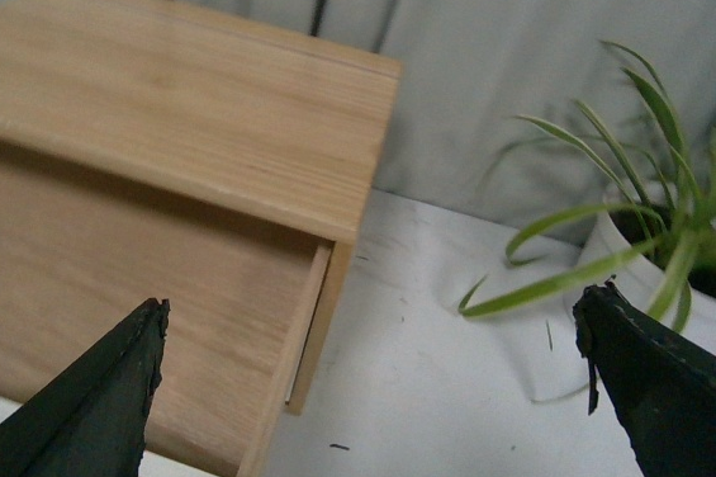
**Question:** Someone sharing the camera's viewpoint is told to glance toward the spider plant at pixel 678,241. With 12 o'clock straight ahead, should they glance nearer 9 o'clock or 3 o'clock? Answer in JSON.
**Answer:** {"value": "3 o'clock"}

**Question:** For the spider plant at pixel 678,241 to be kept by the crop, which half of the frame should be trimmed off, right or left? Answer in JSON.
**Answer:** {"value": "left"}

